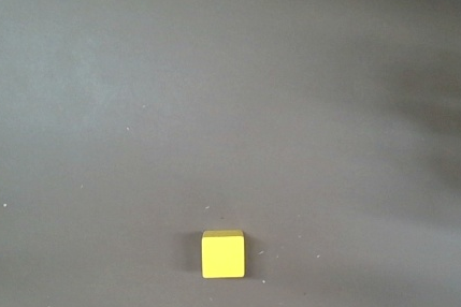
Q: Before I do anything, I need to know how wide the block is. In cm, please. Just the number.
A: 4.9
